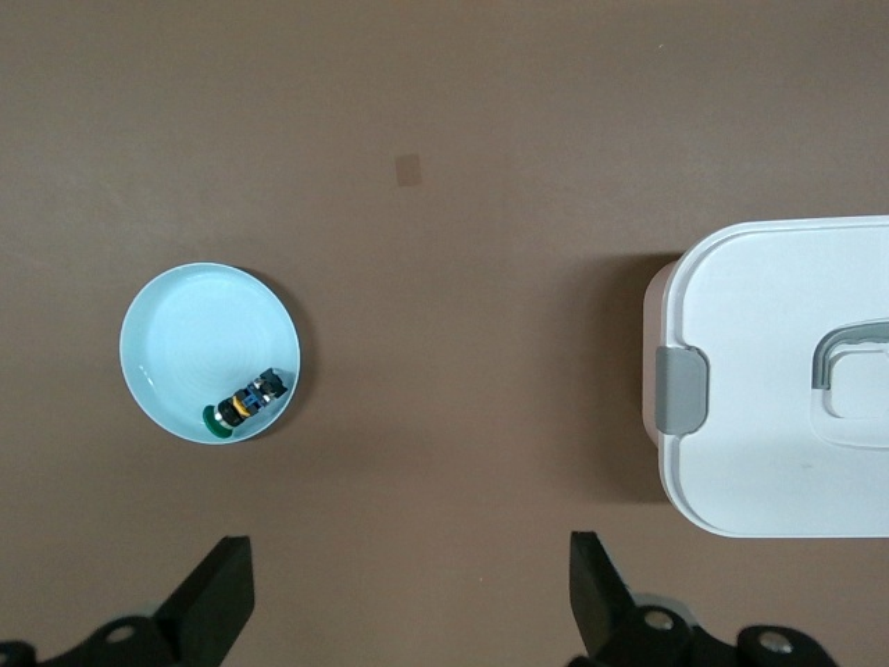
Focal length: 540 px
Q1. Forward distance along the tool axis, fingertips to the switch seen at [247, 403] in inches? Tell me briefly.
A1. Approximately 14.1 inches.

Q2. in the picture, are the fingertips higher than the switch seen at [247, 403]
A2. No.

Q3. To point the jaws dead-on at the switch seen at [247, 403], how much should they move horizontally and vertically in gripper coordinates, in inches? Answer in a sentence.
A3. Move the gripper 7.4 inches to the left and 1.3 inches down.

